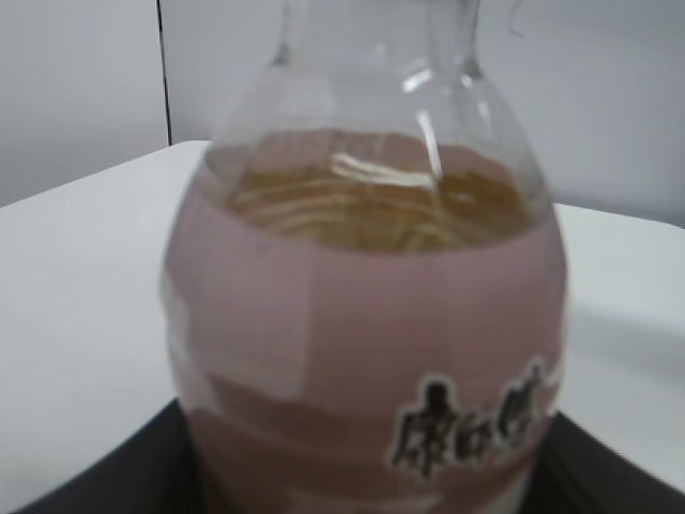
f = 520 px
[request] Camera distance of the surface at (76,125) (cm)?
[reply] approx. 52.7cm
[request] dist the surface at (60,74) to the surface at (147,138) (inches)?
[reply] approx. 4.9in
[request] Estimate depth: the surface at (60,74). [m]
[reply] approx. 0.497m
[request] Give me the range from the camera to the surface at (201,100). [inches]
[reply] approx. 23.2in
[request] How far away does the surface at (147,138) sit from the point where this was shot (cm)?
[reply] approx. 60.9cm
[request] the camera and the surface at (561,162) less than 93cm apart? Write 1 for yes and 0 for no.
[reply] 1
